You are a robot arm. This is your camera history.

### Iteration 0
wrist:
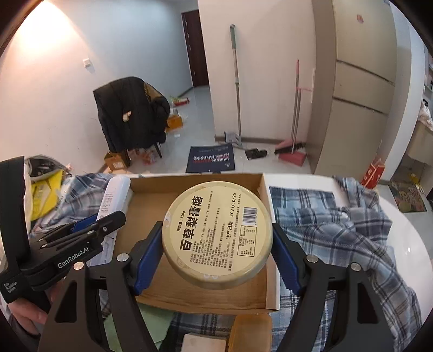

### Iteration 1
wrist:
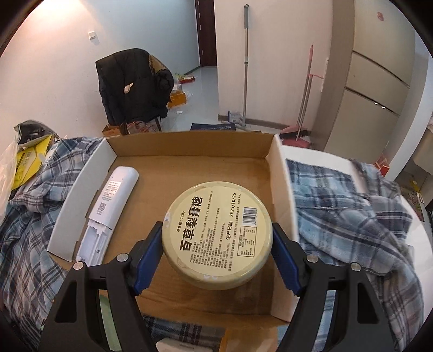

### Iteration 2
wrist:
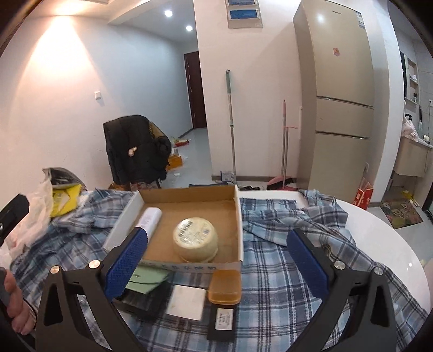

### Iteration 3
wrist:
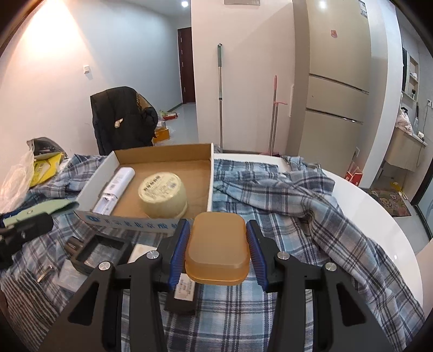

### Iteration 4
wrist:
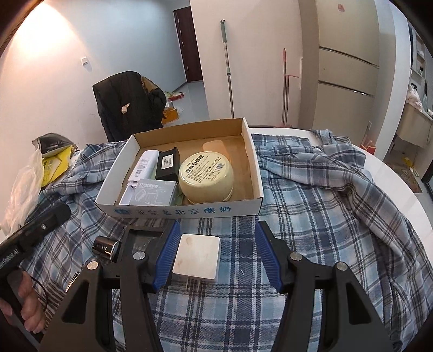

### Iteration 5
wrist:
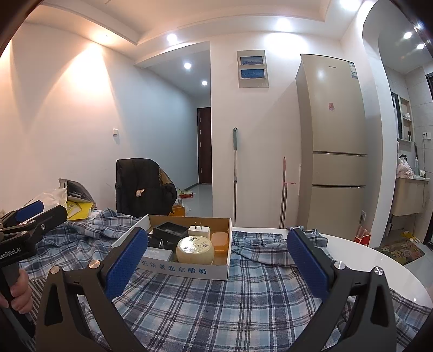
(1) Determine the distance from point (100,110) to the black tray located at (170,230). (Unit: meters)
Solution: Just about 2.004 metres.
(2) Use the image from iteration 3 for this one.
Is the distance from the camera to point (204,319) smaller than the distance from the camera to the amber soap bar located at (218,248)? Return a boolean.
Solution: False
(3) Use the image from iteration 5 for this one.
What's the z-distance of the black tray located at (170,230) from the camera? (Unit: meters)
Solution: Maybe 0.339 metres.
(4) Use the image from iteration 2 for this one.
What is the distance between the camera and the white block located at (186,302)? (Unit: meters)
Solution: That's 0.172 metres.
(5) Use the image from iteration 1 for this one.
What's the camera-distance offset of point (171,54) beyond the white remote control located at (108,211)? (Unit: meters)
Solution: Roughly 2.128 metres farther from the camera.
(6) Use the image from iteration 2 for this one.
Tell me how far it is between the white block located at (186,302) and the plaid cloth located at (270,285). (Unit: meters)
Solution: Estimated: 0.122 metres.
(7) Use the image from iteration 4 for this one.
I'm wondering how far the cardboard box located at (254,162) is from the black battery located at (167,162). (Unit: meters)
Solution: It's about 0.133 metres.
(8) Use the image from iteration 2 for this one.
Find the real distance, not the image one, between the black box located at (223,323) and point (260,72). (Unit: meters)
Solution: ~1.637 metres
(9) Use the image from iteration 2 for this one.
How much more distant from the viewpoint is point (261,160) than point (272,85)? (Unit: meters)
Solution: Point (261,160) sits 0.396 metres further back.
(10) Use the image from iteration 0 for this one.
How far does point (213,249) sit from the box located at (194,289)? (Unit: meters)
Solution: approx 0.130 metres
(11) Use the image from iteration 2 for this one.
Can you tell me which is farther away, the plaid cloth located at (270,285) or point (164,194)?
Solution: Looks like point (164,194).
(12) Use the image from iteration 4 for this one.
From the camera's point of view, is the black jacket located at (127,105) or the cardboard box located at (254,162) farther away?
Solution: That's the black jacket.
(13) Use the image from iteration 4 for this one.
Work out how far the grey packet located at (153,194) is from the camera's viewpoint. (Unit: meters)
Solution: 0.219 metres or so.
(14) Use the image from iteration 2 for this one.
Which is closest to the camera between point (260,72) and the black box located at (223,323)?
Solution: It looks like the black box located at (223,323) is nearer.
